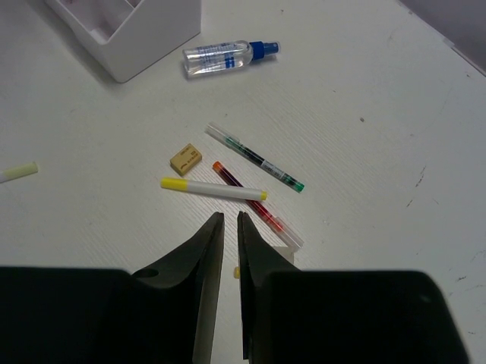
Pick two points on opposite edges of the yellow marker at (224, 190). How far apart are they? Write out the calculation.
Real span ~ 12.4 cm
Edge pixels: (161, 182), (267, 196)
Span in pixels = sqrt((267 - 161)**2 + (196 - 182)**2) = 107 px
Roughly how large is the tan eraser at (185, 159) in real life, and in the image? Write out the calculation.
Real span ~ 3.5 cm
Edge pixels: (174, 169), (197, 149)
Span in pixels = sqrt((197 - 174)**2 + (169 - 149)**2) = 30 px
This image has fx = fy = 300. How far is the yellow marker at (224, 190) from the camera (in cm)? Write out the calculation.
Depth = focal length * real span / span in pixels = 300 * 12.4 / 107 = 34.8 cm
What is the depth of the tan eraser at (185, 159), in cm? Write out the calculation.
Depth = focal length * real span / span in pixels = 300 * 3.5 / 30 = 35.0 cm
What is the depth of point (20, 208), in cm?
32.4
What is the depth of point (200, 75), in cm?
39.9
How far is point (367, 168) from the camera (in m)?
0.389
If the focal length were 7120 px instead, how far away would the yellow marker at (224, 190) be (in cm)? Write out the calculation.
Depth = focal length * real span / span in pixels = 7120 * 12.4 / 107 = 825.1 cm
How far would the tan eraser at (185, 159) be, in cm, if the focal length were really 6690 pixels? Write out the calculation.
Depth = focal length * real span / span in pixels = 6690 * 3.5 / 30 = 780.5 cm
